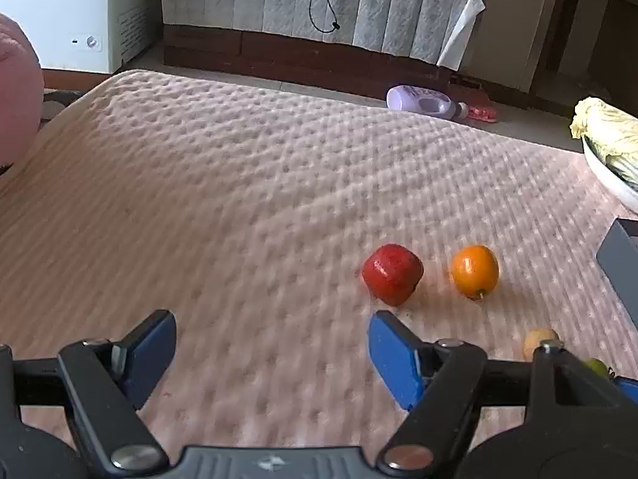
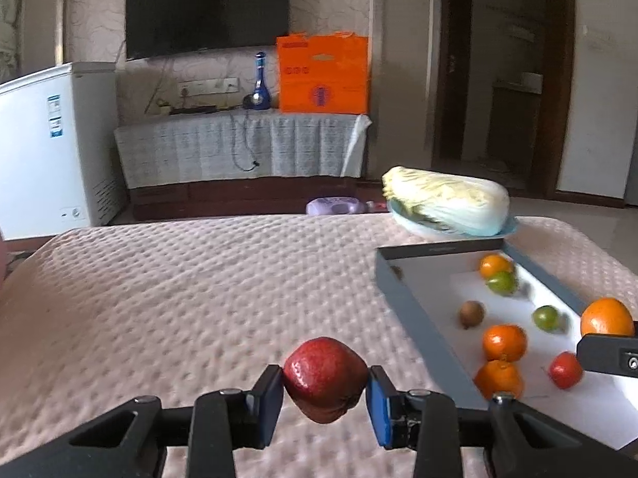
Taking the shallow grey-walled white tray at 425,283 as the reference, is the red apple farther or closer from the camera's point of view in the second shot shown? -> closer
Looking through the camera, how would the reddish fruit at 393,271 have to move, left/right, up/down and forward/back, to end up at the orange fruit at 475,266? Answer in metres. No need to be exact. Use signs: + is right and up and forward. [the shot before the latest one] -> +0.06, +0.00, +0.01
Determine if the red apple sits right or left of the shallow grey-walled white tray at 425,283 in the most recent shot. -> left
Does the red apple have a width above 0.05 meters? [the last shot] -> No
